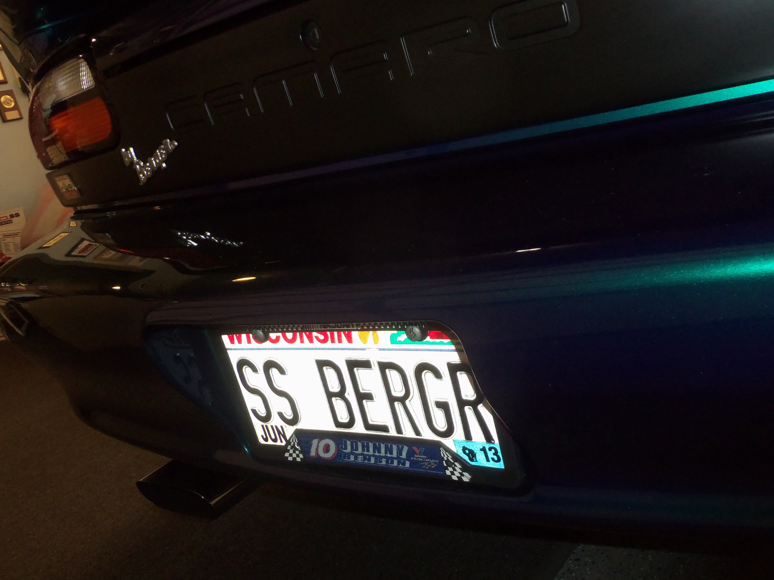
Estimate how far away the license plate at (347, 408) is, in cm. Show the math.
Opposite edges: (248, 412), (488, 408)
Actual size ≈ 21.7 cm
Size in the image = √((488 − 248)² + (412 − 408)²) = 240 px
Focal length ≈ 730 px
Distance = focal length × actual size / size in the image = 730 × 21.7 / 240 = 66.0 cm
